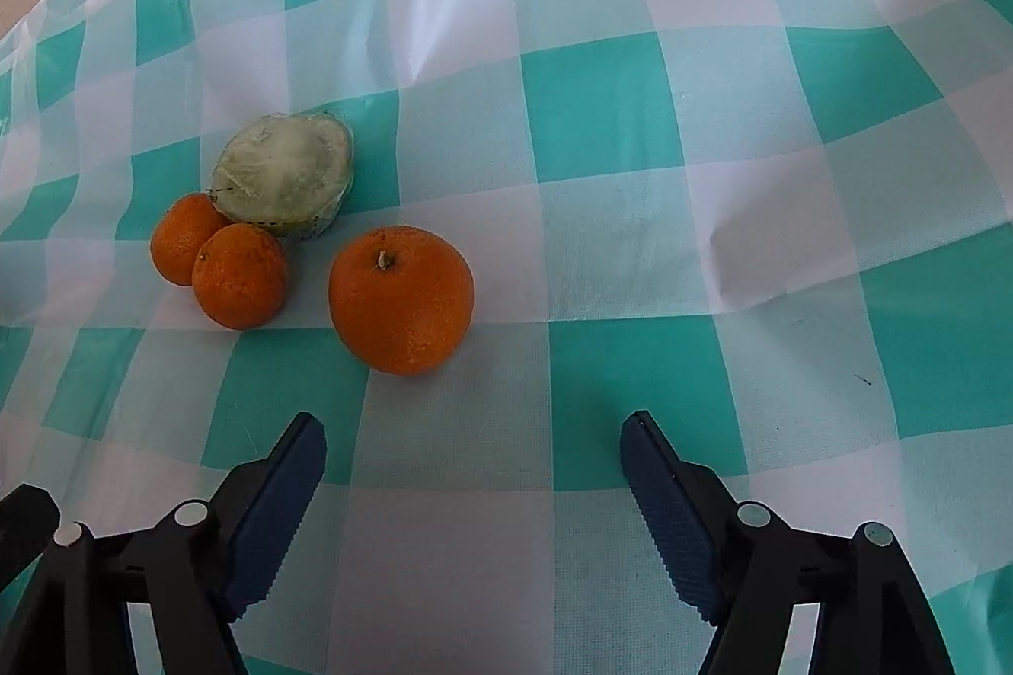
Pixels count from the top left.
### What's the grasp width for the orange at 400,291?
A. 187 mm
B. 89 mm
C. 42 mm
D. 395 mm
C

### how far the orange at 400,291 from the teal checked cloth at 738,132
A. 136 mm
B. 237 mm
A

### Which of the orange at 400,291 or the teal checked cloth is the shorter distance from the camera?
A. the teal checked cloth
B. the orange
B

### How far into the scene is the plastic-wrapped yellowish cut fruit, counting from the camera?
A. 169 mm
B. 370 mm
A

